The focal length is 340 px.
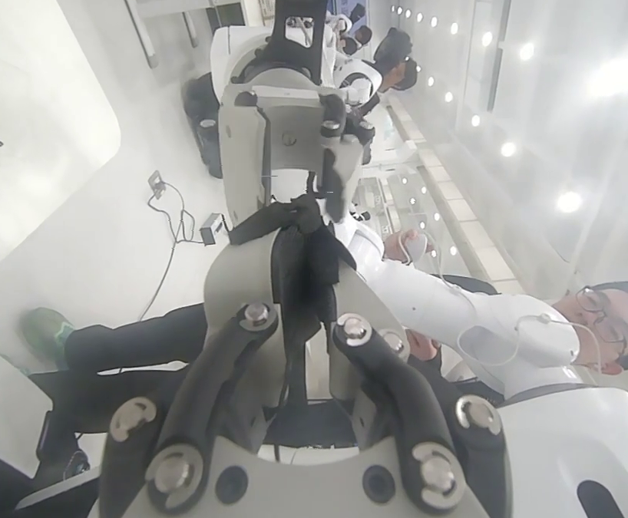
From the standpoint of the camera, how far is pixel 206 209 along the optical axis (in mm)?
2320

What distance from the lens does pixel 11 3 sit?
1.182 feet

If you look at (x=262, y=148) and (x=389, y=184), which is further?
(x=389, y=184)

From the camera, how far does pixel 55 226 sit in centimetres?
118.1

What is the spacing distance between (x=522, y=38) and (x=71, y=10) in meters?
5.455

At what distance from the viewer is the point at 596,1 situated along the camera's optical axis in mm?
3563

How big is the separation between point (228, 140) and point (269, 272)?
8.9cm

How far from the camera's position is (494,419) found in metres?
0.074

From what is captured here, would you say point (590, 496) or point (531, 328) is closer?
point (590, 496)

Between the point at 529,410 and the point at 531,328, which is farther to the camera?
the point at 531,328

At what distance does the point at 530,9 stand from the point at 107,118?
5876mm

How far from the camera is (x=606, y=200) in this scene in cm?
392.0

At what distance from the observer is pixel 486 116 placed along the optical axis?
547.0 cm

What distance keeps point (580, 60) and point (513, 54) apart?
1086mm

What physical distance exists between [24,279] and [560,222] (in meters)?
5.475

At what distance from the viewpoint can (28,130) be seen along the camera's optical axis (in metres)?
0.374

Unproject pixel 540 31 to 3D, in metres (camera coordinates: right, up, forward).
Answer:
(2.943, 2.961, 4.276)

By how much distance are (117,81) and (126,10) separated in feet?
1.358

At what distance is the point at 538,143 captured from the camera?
15.258 ft

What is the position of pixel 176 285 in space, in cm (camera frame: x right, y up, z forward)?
(-76.6, -13.8, 191.7)

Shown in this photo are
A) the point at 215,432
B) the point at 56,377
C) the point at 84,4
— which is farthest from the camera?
the point at 84,4

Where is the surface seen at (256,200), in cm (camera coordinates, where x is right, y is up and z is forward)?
(-2.6, 2.7, 15.3)

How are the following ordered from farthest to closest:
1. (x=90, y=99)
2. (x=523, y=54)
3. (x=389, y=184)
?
(x=389, y=184) → (x=523, y=54) → (x=90, y=99)
